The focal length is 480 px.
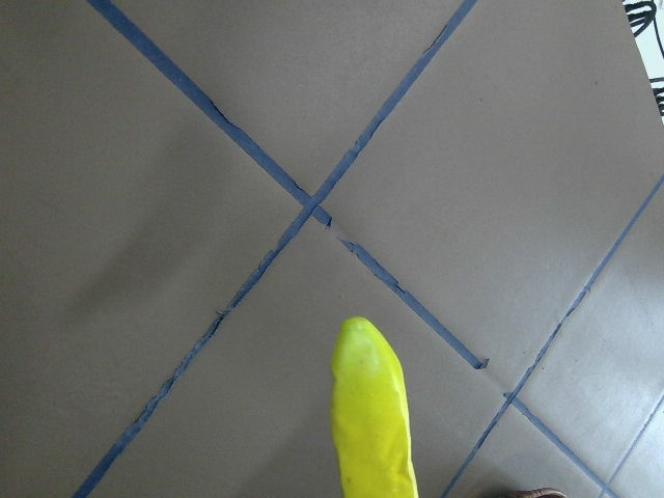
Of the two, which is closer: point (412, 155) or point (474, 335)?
point (412, 155)

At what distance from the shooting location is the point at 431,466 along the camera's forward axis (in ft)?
1.764

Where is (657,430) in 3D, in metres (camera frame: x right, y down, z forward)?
(0.560, 0.307, 0.826)

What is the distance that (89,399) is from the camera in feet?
1.083

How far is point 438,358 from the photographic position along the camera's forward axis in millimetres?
498

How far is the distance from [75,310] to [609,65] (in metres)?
0.560

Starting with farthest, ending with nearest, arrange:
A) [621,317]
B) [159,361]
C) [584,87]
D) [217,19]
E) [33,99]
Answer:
[621,317] > [584,87] > [159,361] > [217,19] > [33,99]

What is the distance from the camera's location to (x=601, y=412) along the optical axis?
27.82 inches

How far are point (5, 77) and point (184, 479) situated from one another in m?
0.308

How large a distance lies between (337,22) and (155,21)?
0.423ft

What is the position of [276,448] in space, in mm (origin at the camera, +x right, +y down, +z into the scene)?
(-49, 172, 422)

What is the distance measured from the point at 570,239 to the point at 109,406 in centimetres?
50.1

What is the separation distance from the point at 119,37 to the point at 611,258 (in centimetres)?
59.9

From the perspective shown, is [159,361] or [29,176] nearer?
[29,176]

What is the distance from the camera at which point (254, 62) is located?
1.078ft

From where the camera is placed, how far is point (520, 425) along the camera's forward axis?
23.89 inches

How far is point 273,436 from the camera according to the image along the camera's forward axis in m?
0.417

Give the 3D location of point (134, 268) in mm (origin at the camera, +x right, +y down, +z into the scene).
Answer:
(-133, 11, 323)

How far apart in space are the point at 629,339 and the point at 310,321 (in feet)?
1.751

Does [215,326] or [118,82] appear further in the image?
[215,326]

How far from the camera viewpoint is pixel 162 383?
0.354m

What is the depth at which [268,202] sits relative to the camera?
0.359 metres

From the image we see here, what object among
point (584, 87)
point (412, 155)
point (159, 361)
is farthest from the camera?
point (584, 87)
